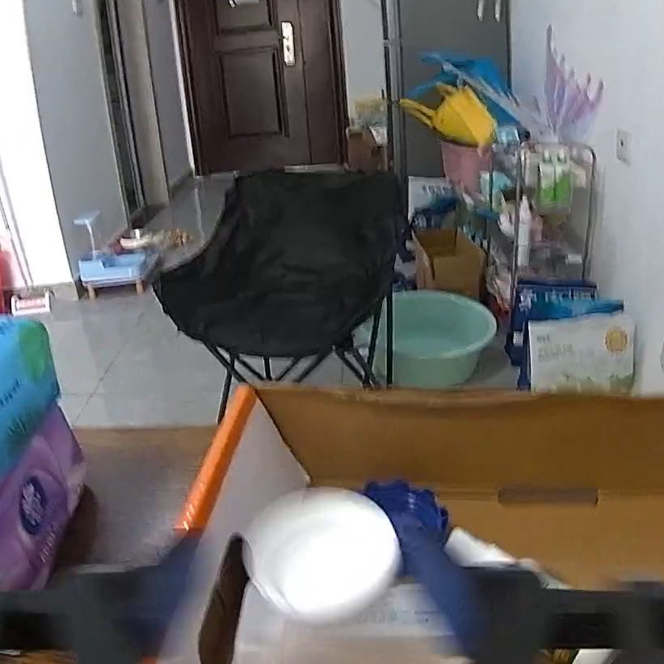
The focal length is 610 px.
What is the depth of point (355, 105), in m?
3.951
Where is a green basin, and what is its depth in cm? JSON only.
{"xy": [433, 334], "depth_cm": 179.7}
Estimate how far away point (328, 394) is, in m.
0.299
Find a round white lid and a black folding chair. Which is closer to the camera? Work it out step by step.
Round white lid: at (324, 552), depth ≈ 14.8 cm
Black folding chair: at (287, 266), depth ≈ 149.4 cm
Depths: 14.8 < 149.4
Closer to the camera: round white lid
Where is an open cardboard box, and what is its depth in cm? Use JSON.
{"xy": [473, 443], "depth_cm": 30.2}
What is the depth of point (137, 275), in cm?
248.9
